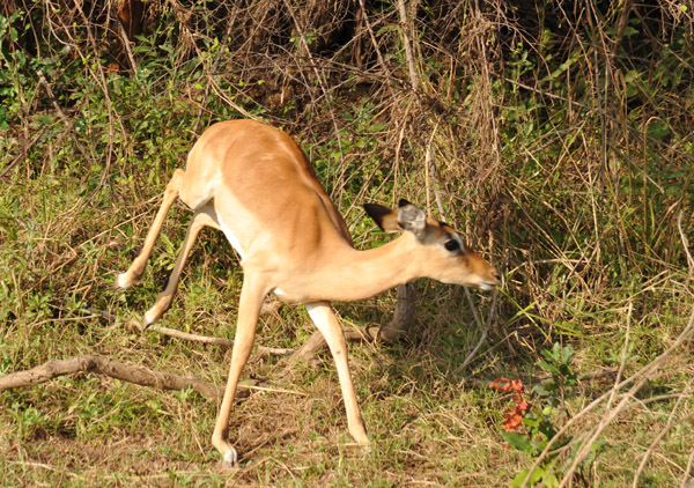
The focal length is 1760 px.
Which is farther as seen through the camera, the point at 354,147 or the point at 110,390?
the point at 354,147

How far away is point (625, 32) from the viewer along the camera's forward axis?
1223 cm

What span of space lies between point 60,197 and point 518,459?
181 inches

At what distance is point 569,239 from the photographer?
1195 centimetres

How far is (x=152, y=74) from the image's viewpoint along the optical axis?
13.2 m

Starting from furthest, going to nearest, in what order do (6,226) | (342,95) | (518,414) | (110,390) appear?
1. (342,95)
2. (6,226)
3. (110,390)
4. (518,414)

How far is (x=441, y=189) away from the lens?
1116cm

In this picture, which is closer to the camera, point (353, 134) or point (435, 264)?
point (435, 264)

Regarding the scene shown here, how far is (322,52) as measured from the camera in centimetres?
1395

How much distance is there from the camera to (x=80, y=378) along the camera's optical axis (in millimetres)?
9641

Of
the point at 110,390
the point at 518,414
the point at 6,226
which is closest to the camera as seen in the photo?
the point at 518,414

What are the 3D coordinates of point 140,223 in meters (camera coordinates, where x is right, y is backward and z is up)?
(-1.39, -11.85, 0.14)

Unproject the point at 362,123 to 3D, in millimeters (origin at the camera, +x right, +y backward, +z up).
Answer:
(108, -12211, 837)

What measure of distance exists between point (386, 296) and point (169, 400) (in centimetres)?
262

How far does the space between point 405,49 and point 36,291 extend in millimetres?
2728

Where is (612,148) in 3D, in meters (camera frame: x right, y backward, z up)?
(1.73, -11.47, 0.62)

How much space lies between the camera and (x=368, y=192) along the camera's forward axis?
1220cm

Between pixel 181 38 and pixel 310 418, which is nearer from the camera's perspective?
pixel 310 418

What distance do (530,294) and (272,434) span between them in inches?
108

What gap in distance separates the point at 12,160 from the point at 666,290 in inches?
184

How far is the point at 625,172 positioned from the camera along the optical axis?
12500 millimetres

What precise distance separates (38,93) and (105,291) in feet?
9.11

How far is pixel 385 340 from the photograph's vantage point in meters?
10.7
